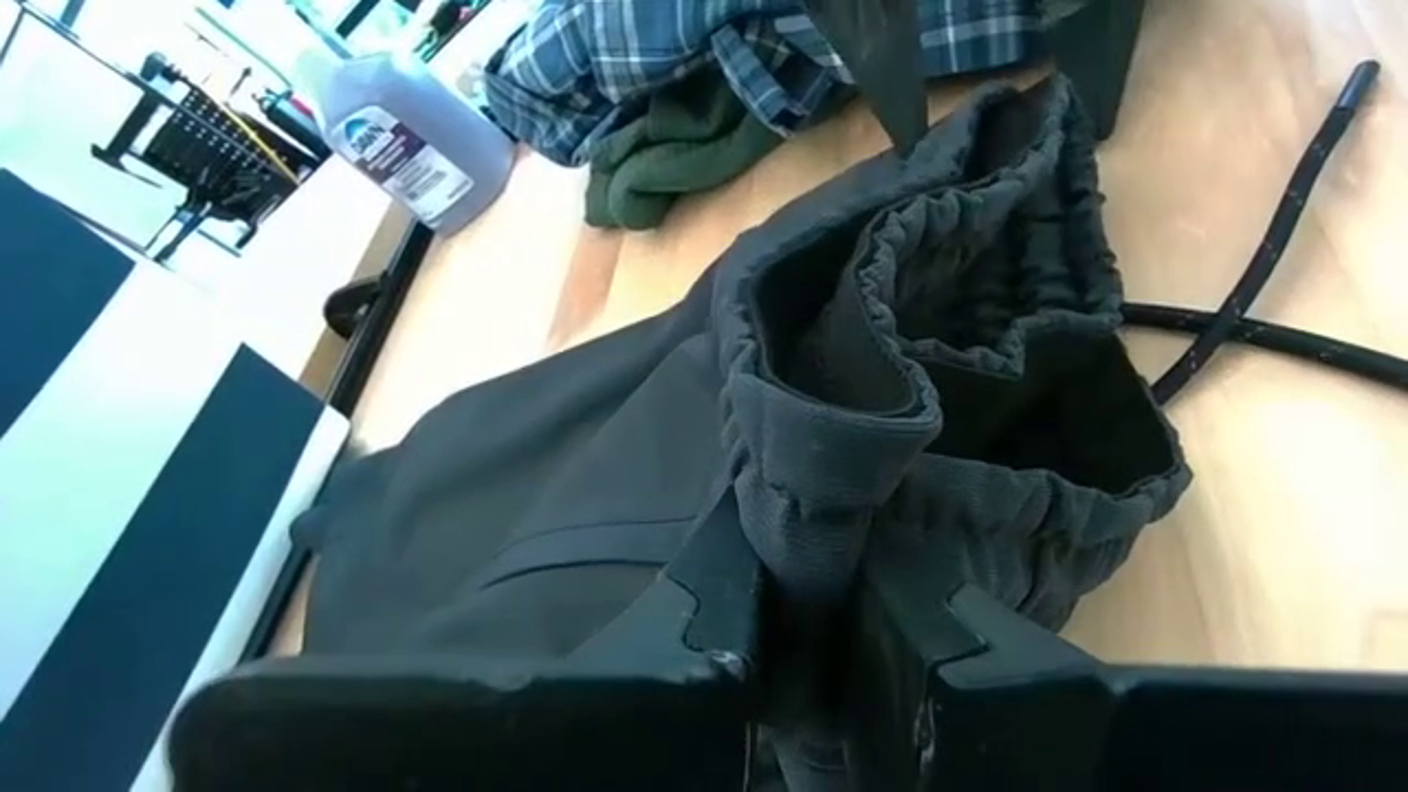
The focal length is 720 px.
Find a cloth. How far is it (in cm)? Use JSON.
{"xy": [696, 141], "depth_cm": 37.0}
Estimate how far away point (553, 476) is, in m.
0.280
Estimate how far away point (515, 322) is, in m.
0.449
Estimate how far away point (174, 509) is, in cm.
37.4
